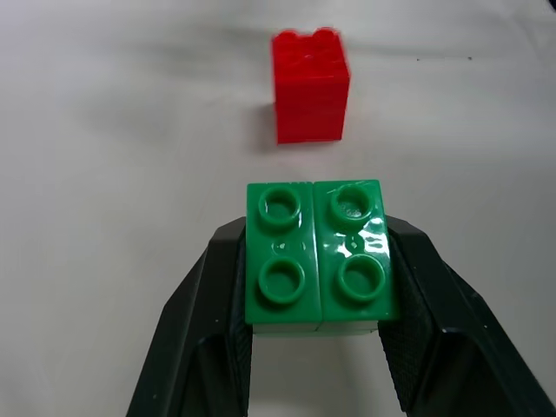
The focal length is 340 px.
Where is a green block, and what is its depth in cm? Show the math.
Pixel: (282, 294)
Edges: (246, 258), (315, 257)
Apparent span = √((315 − 246)² + (258 − 257)²) = 69 px
Physical span ≈ 1.5 cm
Distance from the camera = focal length × physical span ÷ apparent span = 340 × 1.5 ÷ 69 = 7.4 cm
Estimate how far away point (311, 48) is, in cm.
13.8
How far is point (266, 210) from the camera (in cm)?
8.1
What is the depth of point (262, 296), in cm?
7.2
